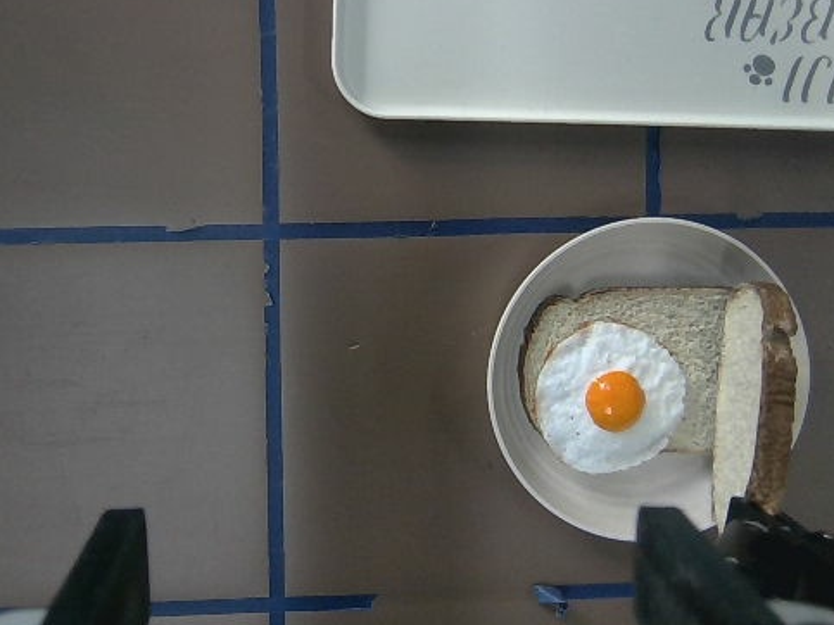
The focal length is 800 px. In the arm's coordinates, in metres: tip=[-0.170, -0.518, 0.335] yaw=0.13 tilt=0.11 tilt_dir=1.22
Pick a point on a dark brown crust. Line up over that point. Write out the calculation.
Dark brown crust: pixel (779, 320)
Where the gripper would land: (320, 323)
Gap right in the picture ~ 0.241 m
Gap up in the picture ~ 0.007 m
Picture right, in the arm's axes = (cos(yaw), sin(yaw)) = (cos(0.13), sin(0.13)) = (0.992, 0.130)
Picture up, in the arm's axes = (-sin(yaw), cos(yaw)) = (-0.130, 0.992)
Move = gap right * picture right + gap up * picture up = 0.241 * (0.992, 0.130) + 0.007 * (-0.130, 0.992) = (0.238, 0.038) m
New position = tip + move = (-0.170, -0.518) + (0.238, 0.038) = (0.068, -0.480) m
Distance to move = sqrt(0.238**2 + 0.038**2) = 0.241 m
Already lined up (within 0.02 m)? 0.241 >= 0.02, so no
